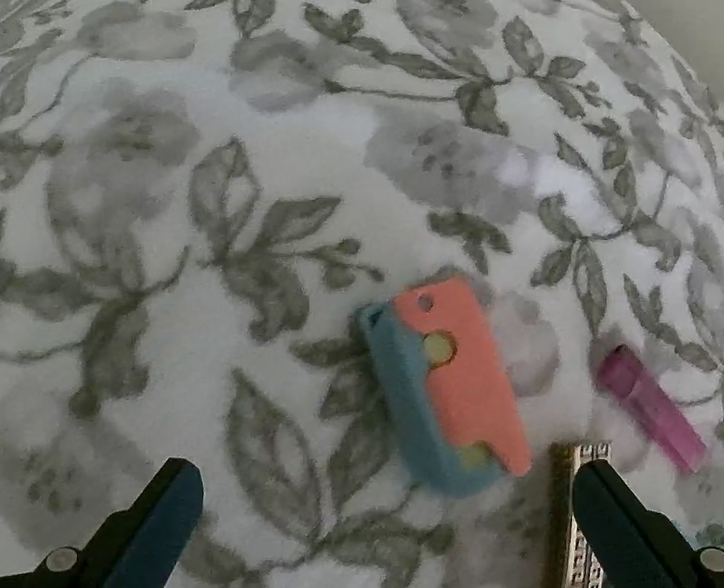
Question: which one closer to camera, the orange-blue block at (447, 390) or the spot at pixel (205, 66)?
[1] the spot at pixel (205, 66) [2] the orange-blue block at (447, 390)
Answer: 2

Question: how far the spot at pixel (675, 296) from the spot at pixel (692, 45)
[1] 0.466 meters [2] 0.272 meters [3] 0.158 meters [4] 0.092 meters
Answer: 2

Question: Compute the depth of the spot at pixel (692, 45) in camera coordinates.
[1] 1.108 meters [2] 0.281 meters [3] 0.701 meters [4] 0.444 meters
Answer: 2

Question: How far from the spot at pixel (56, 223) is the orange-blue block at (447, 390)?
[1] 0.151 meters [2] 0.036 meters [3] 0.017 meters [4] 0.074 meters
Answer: 1

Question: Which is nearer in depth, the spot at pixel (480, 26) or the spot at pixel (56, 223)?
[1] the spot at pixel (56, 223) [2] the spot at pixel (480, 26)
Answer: 1

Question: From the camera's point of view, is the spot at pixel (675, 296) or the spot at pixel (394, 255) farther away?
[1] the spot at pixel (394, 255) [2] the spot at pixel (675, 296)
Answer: 2

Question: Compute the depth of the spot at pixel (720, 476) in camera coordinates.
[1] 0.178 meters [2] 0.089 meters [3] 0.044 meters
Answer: 1

